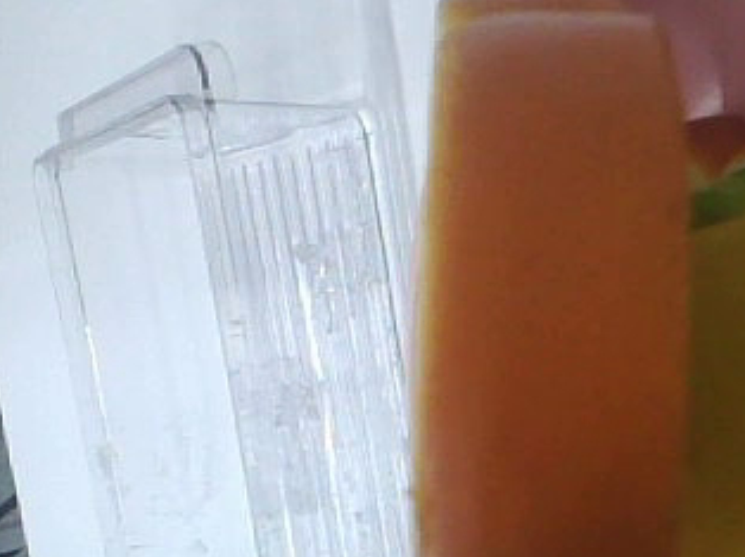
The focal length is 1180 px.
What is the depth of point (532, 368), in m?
0.079
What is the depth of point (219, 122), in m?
0.280
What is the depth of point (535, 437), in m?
0.079
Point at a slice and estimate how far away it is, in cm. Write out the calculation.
Pixel: (556, 273)
Opposite edges: (417, 435), (681, 442)
Size in the image = sqrt((681 - 417)^2 + (442 - 435)^2) = 264 px
Physical size ≈ 1.8 cm
Depth = focal length * physical size / size in the image = 1180 * 1.8 / 264 = 8.0 cm
